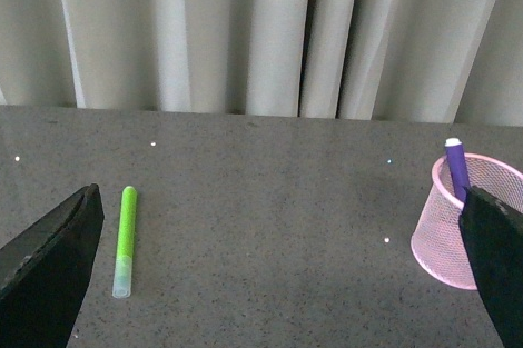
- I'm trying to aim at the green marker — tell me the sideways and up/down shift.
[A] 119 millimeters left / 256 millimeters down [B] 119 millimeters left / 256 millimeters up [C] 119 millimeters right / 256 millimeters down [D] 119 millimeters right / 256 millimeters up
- A
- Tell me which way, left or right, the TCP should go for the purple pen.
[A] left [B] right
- B
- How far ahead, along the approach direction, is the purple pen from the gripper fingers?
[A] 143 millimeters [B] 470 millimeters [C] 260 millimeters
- C
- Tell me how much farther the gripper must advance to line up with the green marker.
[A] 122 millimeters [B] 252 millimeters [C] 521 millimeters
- B
